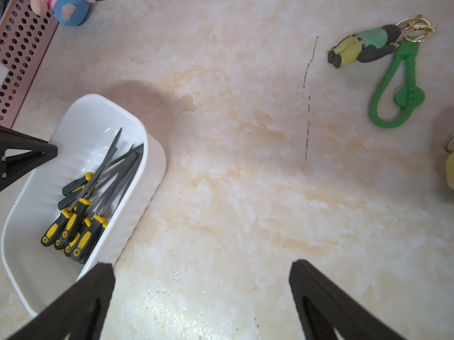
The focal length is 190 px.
[request] Where does the minion keychain seen at (x=366, y=46) sit laterally compared with the fingertips?
[reply] 16.8 cm right or so.
[request] What advance is still needed to bring the fingertips level with the minion keychain seen at (x=366, y=46)?
[reply] Around 16.6 cm forward.
[request] Please tell me if, in the camera image, the end effector must shift up or down to be aimed at the minion keychain seen at (x=366, y=46).
[reply] Up.
[request] Which side of the fingers is the white storage box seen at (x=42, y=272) on, and how far over?
[reply] About 21.2 cm left.
